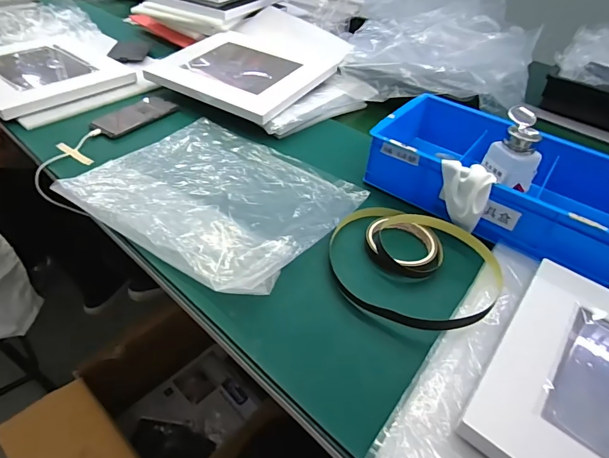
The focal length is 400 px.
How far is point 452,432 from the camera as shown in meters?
0.349

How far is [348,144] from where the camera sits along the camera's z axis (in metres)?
0.683

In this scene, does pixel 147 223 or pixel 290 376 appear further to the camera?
pixel 147 223

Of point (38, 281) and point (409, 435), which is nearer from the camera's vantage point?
point (409, 435)

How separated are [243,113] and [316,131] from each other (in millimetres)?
133

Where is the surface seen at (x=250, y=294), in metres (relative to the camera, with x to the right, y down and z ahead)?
(-0.061, 0.071, 0.449)

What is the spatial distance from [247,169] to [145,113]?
24.4 centimetres

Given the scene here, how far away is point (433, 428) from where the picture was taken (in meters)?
0.350

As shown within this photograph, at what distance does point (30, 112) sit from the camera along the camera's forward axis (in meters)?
0.668

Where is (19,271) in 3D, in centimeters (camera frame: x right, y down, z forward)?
(-59.0, 8.5, 82.0)

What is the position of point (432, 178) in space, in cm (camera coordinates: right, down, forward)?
(17.5, -7.1, 55.5)

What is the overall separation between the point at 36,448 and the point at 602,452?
2.564 feet

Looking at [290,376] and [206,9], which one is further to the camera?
[206,9]

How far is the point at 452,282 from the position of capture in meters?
0.477

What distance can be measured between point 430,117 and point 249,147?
0.323 metres

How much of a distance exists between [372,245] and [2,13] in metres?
1.042

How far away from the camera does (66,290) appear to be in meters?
1.287

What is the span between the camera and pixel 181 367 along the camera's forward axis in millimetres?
1059

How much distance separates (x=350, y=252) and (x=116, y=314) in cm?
100.7

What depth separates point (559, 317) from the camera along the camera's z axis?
428 millimetres

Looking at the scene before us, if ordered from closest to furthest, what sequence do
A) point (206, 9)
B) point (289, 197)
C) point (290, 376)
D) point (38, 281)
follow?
point (290, 376), point (289, 197), point (206, 9), point (38, 281)

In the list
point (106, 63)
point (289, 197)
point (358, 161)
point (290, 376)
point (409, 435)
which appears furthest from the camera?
point (106, 63)

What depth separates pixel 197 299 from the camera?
1.445ft
